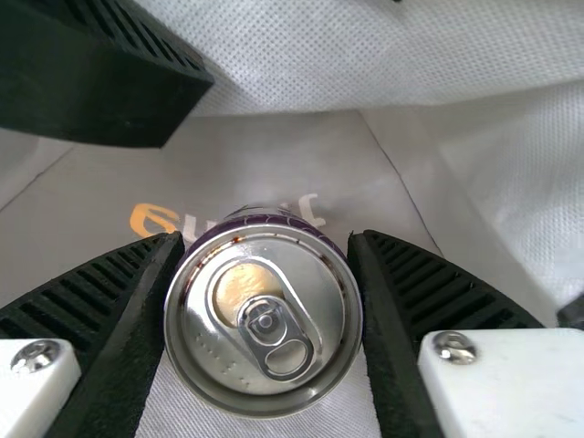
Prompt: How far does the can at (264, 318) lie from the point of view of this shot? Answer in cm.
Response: 9.5 centimetres

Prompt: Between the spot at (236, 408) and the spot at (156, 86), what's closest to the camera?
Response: The spot at (156, 86)

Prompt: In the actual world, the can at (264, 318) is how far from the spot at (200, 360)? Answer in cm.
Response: 2.2 centimetres

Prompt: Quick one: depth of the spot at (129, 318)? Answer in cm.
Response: 7.9 centimetres

